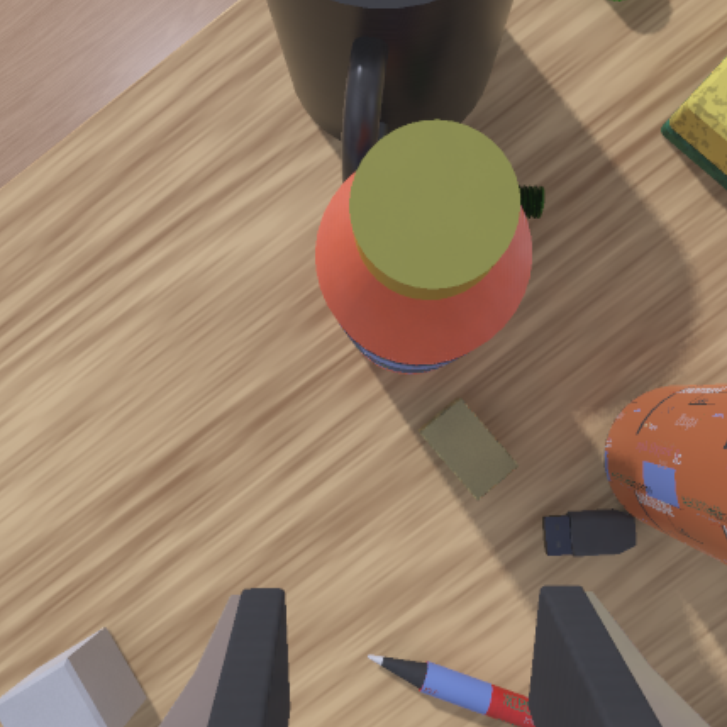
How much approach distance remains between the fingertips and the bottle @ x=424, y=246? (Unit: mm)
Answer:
26 millimeters
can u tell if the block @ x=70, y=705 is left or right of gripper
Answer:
Left
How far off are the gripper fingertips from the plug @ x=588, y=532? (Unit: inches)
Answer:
5.6 inches
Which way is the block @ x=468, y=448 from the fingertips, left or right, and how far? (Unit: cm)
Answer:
3.2 centimeters right
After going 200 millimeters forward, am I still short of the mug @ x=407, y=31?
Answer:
No
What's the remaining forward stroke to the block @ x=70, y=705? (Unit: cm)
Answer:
8.2 centimeters
